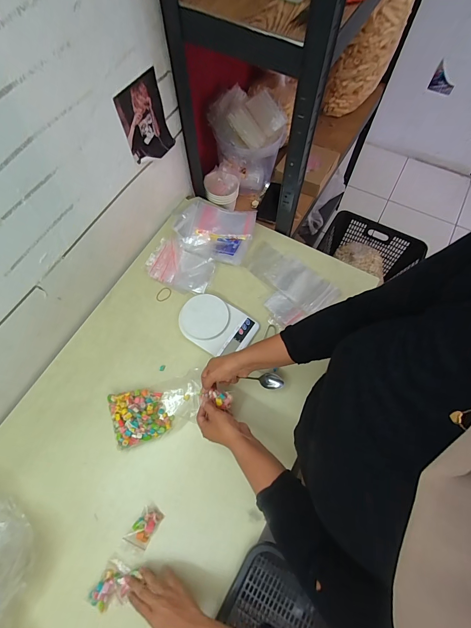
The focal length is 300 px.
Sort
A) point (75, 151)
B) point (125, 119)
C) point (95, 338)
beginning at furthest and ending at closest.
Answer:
point (95, 338)
point (125, 119)
point (75, 151)

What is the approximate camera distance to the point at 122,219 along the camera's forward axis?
722mm

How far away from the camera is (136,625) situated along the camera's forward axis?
1.817 feet

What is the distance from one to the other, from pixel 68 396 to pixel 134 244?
1.342 ft

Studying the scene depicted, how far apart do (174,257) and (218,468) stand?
0.523 m

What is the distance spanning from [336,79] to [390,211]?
1.007 metres

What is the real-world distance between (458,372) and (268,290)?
0.579 meters

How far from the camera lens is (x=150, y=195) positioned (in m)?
0.763

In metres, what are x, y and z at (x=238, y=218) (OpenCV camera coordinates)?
(0.009, -0.267, 0.863)

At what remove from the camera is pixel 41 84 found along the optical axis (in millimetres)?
446

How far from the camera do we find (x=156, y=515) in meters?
0.592

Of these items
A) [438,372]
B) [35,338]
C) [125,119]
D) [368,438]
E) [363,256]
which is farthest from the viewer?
[363,256]

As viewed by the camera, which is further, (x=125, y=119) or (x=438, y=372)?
(x=125, y=119)

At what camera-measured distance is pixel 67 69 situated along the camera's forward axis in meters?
0.469

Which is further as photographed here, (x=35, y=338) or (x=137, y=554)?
(x=35, y=338)

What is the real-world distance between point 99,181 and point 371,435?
650 mm

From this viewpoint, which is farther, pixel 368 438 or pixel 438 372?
pixel 368 438

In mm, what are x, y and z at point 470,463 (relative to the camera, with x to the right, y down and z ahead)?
(146, 93, 184)

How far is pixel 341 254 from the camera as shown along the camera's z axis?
1472 millimetres

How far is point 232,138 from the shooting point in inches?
33.99

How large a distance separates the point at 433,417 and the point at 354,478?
86 millimetres

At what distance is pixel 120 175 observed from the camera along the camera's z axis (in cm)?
65.5

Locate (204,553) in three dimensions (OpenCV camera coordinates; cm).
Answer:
(-6.2, 47.2, 57.5)
